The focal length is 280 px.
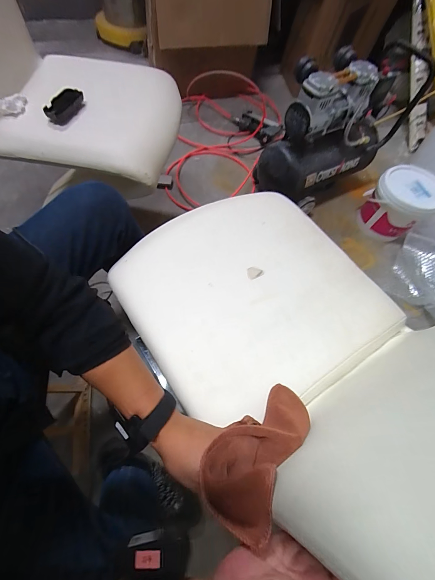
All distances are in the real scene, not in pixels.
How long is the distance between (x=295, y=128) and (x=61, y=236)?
2.559 ft

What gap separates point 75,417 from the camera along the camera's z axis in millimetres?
747

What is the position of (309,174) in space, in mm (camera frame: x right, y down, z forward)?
(319, -407, 1016)

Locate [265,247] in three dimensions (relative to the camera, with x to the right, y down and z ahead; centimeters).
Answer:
(9.1, -8.3, 56.4)

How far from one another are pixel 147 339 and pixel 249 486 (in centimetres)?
25.7

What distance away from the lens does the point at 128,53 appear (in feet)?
5.020

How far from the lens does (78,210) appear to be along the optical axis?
1.546 ft

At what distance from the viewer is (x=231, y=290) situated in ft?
1.686

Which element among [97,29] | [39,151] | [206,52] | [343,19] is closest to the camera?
[39,151]

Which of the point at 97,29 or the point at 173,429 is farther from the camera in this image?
the point at 97,29

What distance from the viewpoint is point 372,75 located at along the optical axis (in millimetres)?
854

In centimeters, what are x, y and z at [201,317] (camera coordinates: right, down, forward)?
(-3.0, 4.7, 48.4)

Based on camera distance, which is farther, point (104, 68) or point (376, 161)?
point (376, 161)

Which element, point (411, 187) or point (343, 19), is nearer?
point (411, 187)

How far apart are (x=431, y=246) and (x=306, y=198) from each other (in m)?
0.449

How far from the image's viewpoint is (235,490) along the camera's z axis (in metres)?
0.293

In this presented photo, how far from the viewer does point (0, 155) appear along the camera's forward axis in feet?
2.024

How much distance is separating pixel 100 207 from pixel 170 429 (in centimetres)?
38.4

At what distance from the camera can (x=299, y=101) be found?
0.849 metres

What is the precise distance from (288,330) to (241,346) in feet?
0.297

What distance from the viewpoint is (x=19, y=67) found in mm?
814

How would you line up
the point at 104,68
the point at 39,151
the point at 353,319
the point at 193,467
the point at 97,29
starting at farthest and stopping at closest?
the point at 97,29, the point at 104,68, the point at 39,151, the point at 353,319, the point at 193,467

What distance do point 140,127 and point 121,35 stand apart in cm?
102.0
